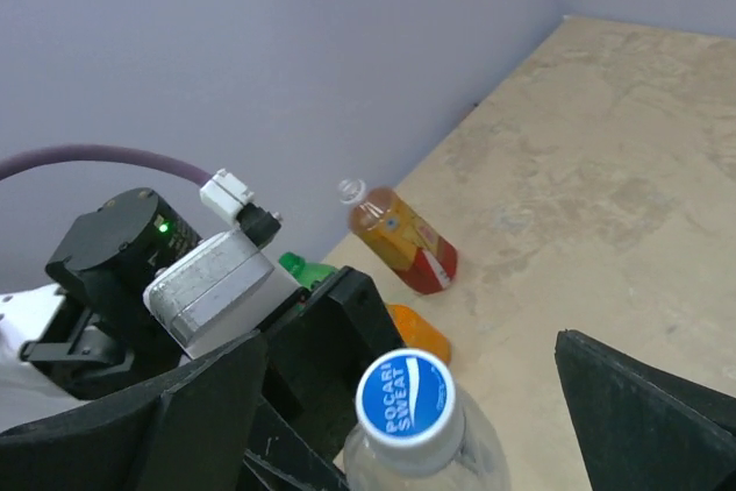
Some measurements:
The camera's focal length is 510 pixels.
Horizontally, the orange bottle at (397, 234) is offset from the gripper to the left.
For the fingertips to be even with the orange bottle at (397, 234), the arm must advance 32 centimetres.
